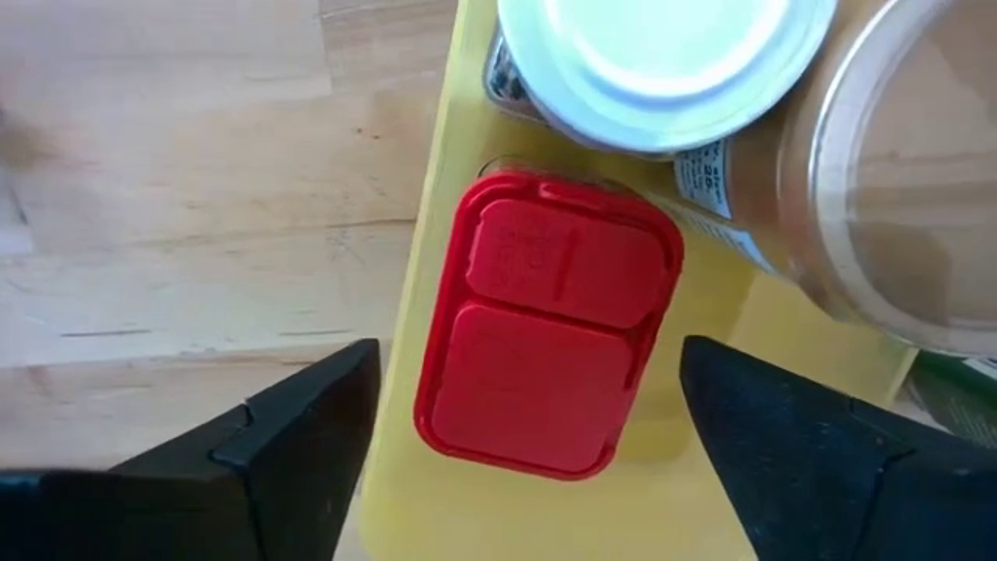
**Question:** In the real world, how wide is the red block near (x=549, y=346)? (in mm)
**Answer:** Roughly 46 millimetres

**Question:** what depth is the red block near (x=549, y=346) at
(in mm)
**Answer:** Roughly 108 millimetres

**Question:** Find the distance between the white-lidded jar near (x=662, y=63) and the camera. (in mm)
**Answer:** Roughly 68 millimetres

